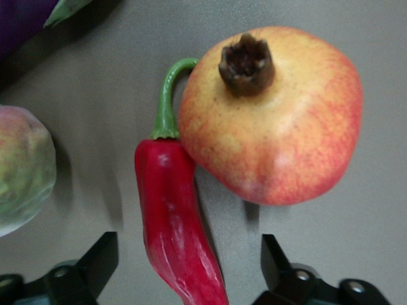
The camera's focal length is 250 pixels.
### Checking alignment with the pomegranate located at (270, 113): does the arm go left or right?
Right.

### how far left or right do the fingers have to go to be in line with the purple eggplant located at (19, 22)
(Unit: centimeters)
Left: 8.0 centimeters.

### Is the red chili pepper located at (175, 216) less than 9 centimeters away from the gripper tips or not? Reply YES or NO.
YES.

